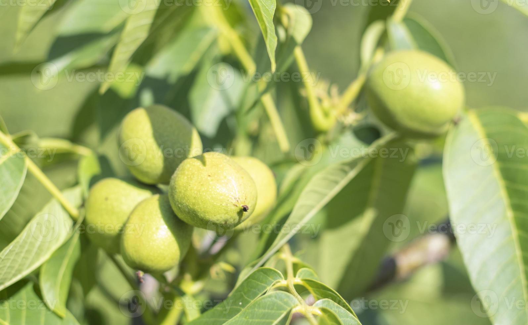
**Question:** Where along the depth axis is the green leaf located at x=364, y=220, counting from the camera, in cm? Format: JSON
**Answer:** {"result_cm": 39.7}

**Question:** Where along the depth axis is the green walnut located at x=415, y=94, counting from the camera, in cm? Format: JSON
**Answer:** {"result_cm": 35.0}

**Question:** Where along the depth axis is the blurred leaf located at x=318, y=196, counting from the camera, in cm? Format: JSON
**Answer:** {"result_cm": 31.6}

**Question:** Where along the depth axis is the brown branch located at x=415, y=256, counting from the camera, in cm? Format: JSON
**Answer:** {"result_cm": 42.3}

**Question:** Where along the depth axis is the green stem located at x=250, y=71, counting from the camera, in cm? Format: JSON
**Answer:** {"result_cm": 39.3}

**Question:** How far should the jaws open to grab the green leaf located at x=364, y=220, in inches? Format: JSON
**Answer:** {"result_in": 1.8}

